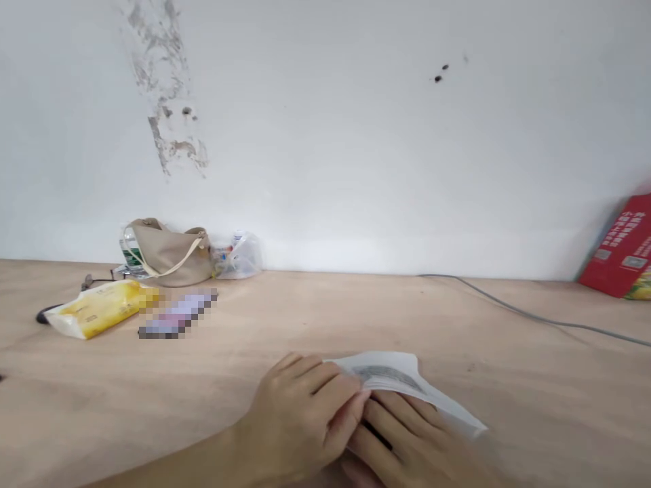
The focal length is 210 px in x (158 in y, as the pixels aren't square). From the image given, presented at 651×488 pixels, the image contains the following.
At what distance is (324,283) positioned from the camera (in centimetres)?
59.1

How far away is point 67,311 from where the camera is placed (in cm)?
32.7

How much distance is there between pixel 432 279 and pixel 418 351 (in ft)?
1.05

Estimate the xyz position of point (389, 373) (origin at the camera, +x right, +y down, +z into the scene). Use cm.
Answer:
(6.2, 17.2, 22.4)

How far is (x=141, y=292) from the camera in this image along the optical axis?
42.9cm

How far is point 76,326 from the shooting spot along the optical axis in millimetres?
320

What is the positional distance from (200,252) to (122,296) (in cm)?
19.9

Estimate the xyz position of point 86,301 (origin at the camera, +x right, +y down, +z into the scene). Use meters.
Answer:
(-0.453, 0.145, 0.350)

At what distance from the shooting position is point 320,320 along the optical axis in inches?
16.45

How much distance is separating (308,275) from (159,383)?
1.470 ft

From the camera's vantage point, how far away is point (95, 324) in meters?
0.34

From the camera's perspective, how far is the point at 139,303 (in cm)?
41.2

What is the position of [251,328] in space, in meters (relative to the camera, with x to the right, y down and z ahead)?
(-0.139, 0.208, 0.382)

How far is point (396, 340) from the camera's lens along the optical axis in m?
0.38

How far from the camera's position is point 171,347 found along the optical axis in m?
0.33
